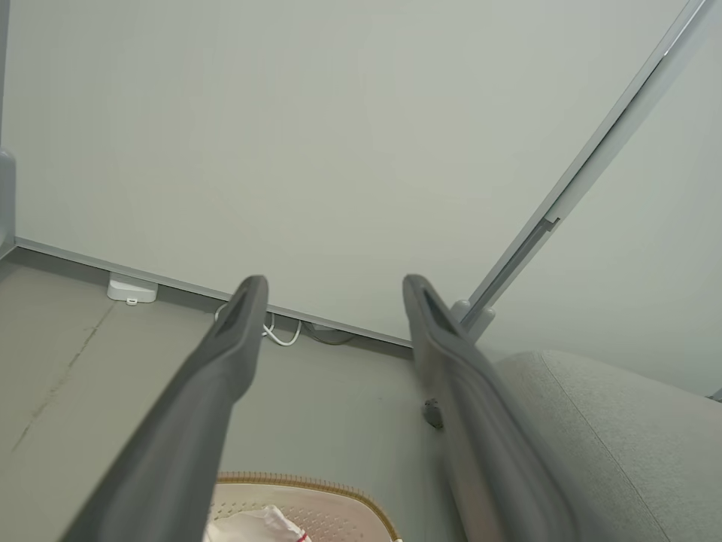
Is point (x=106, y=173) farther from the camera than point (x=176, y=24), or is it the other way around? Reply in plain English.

In terms of distance to the camera, between point (x=106, y=173) and point (x=176, y=24) the larger belongs to point (x=106, y=173).

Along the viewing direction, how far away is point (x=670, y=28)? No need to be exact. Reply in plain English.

Point (x=670, y=28) sits 622 millimeters from the camera.

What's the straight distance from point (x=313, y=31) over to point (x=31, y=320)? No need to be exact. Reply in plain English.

Measured point to point, point (x=313, y=31) and point (x=31, y=320) are 685 millimeters apart.

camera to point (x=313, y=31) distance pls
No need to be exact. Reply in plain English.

In camera coordinates, point (x=313, y=31) has a depth of 544 millimeters.

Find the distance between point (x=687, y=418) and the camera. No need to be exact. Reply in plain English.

The estimated depth of point (x=687, y=418) from the camera is 588 millimeters.

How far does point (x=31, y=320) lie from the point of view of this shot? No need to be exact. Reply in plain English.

The z-distance from the camera to point (x=31, y=320) is 611 millimeters.

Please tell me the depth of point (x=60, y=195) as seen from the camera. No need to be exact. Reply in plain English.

Point (x=60, y=195) has a depth from the camera of 616 millimeters.

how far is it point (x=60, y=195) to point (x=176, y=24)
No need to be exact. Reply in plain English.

distance from point (x=60, y=195) to point (x=176, y=24) is roughly 364 millimeters

